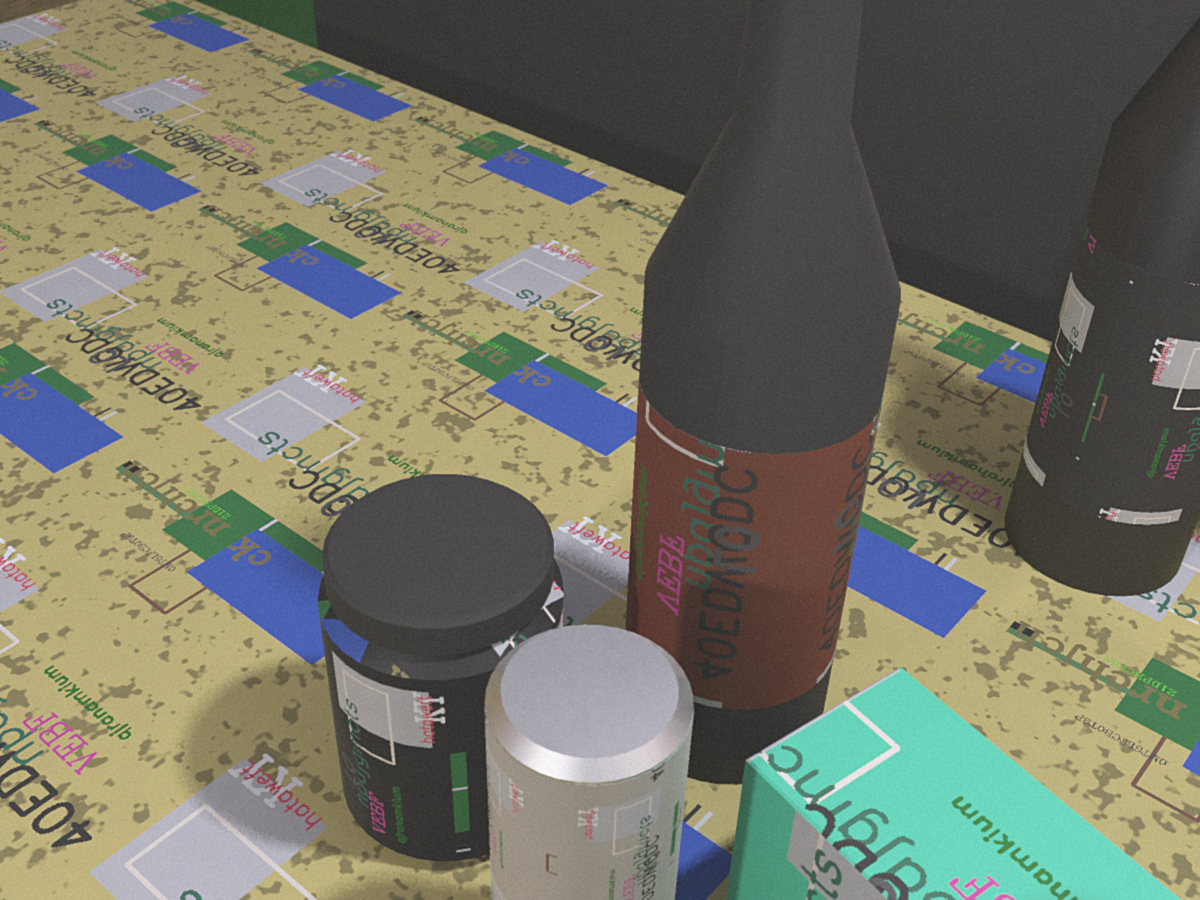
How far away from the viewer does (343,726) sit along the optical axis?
1.423 feet

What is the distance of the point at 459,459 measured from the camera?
0.633m

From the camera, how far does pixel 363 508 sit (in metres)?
0.428

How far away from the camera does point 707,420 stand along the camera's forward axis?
1.296ft

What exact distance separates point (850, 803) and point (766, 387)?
0.119 m

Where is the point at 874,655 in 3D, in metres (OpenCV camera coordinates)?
(0.109, 0.082, 0.540)

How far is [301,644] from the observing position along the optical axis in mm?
536

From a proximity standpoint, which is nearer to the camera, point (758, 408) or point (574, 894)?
point (574, 894)

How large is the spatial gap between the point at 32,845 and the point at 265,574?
0.477 ft

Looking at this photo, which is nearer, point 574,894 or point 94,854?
point 574,894

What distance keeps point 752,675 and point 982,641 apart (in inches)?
5.53

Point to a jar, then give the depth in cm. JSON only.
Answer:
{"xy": [428, 649], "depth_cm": 39.5}

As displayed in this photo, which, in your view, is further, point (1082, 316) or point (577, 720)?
point (1082, 316)

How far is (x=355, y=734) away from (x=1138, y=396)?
313 millimetres

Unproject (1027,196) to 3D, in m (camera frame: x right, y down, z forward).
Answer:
(0.282, -0.167, 0.896)

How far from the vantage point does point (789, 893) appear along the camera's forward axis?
1.315ft

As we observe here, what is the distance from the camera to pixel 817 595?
1.442 feet

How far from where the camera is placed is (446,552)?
1.354 ft
